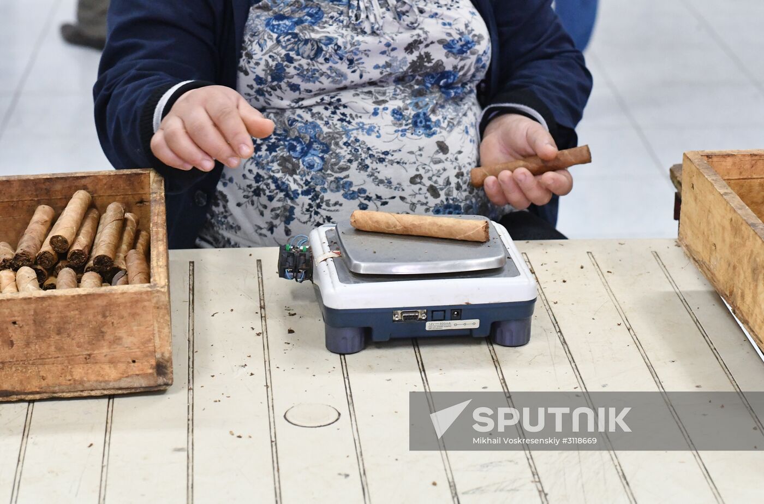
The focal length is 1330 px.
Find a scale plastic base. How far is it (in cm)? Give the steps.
Pixel: (361, 335)
Endpoints: (326, 339), (529, 332)
Size in the image = √((529 - 326)² + (339 - 332)²) = 203 px
Actual size ≈ 21.4 cm
Depth = focal length · actual size / size in the image = 1330 · 21.4 / 203 = 140.2 cm
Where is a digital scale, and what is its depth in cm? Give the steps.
Pixel: (414, 284)
Endpoints: (281, 275), (536, 296)
Size in the image = √((536 - 281)² + (296 - 275)²) = 256 px
Actual size ≈ 26.5 cm
Depth = focal length · actual size / size in the image = 1330 · 26.5 / 256 = 137.7 cm
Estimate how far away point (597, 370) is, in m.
1.37
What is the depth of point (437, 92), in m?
1.75
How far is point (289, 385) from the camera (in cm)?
134.7
